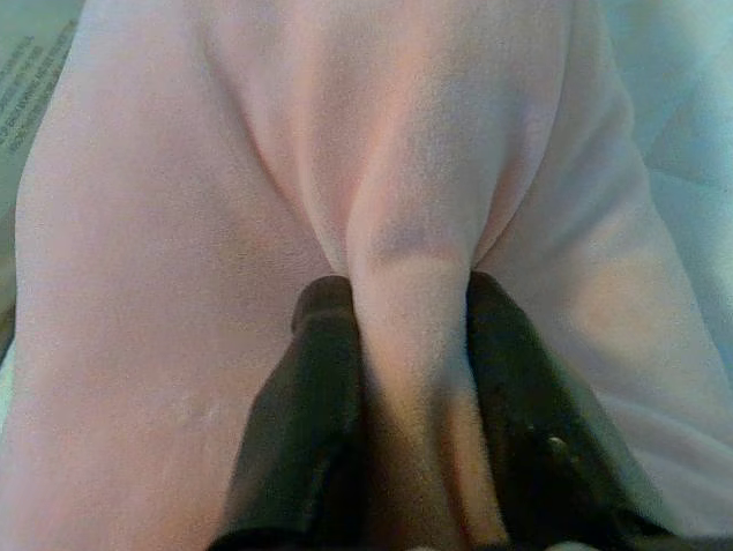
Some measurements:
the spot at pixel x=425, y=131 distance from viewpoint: 3 inches
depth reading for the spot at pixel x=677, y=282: 4 inches
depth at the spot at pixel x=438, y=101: 3 inches
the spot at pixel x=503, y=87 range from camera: 3 inches
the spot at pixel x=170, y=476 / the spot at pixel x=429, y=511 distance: 2 inches
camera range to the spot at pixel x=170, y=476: 3 inches
